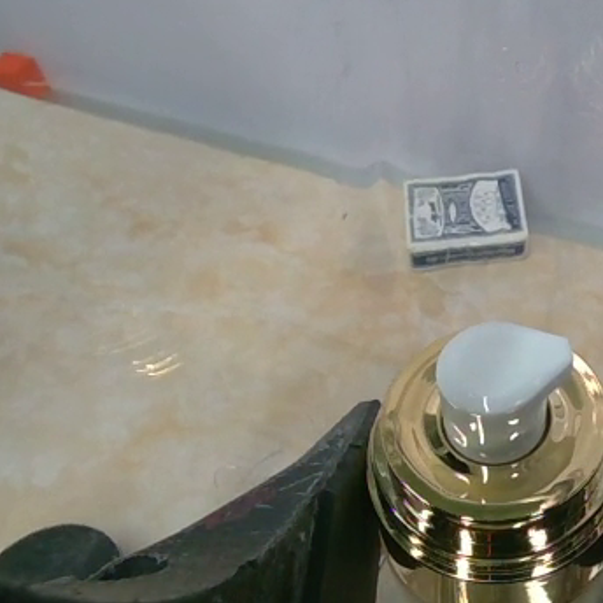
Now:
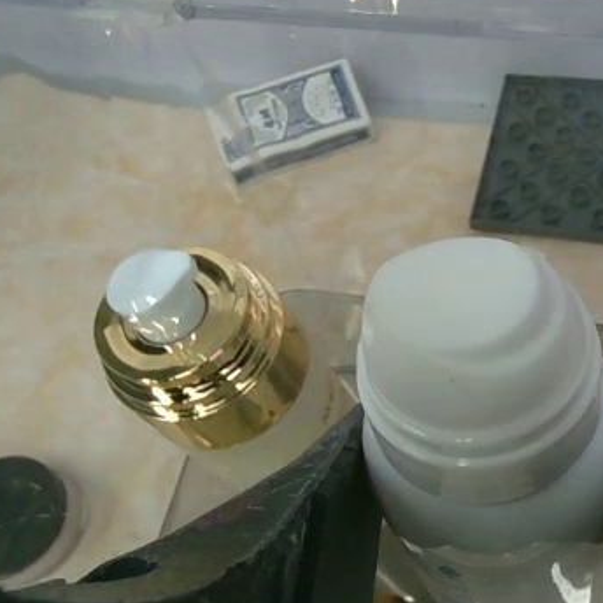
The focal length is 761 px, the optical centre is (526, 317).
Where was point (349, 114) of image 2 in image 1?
[514, 225]
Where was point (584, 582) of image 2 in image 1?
moved
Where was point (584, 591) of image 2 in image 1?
moved
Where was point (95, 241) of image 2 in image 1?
[221, 303]
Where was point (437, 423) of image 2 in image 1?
moved
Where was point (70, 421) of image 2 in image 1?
[151, 496]
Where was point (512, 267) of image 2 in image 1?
moved
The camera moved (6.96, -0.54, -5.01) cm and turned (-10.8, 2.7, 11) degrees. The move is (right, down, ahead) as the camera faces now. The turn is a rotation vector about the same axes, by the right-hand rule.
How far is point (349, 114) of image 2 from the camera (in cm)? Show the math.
In image 1: (514, 225)
Lens distortion: small
Without the rotation = (514, 225) rotated by (10.8, -2.7, -11) degrees = (445, 82)
Shift in x = 445 - 349 = 96 px
Pixels from centre = 445 - 526 = -81 px
Depth = (focal length * move right - pixels from centre * move ahead) / shift = (761 * 6.96 - (-81) * (-5.01)) / 96 = (5296.56 - 405.81) / 96 = 4890.75 / 96 = 50.9 cm
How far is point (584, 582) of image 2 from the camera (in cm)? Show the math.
In image 1: it moved, so can't triangulate
Depth by eye ≈ 13.9 cm
